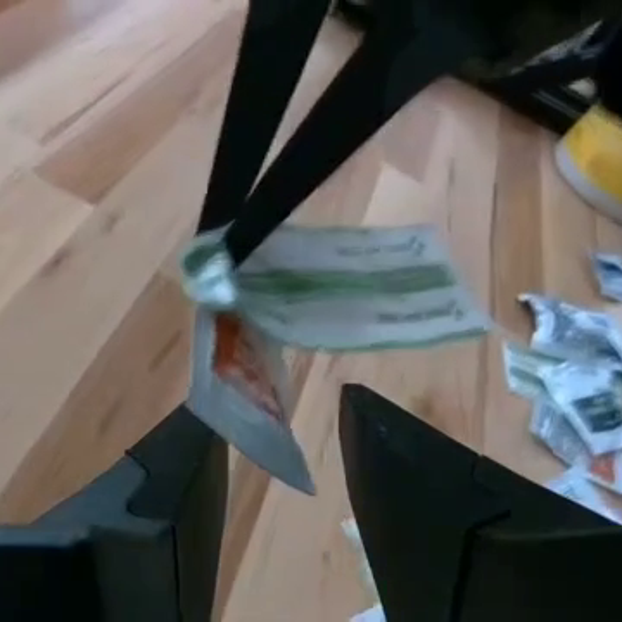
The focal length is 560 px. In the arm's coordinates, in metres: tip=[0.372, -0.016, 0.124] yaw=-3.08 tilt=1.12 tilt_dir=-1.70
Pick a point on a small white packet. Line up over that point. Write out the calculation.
Small white packet: at (583, 389)
Where the gripper would land: (146, 584)
Gap right in the image ≈ 0.232 m
Gap up in the image ≈ 0.120 m
Image right, in the arm's axes = (cos(yaw), sin(yaw)) = (cos(-3.08), sin(-3.08)) = (-0.998, -0.062)
Image up, in the arm's axes = (-sin(yaw), cos(yaw)) = (0.062, -0.998)
Move = gap right × image right + gap up × image up = 0.232 × (-0.998, -0.062) + 0.120 × (0.062, -0.998) = (-0.224, -0.134) m
Goal = tip + move = (0.372, -0.016) + (-0.224, -0.134) = (0.148, -0.150) m
Length of the move = √((-0.224)² + (-0.134)²) = 0.261 m
Lined up before the move (within 0.02 m)? 0.261 ≥ 0.02, so no
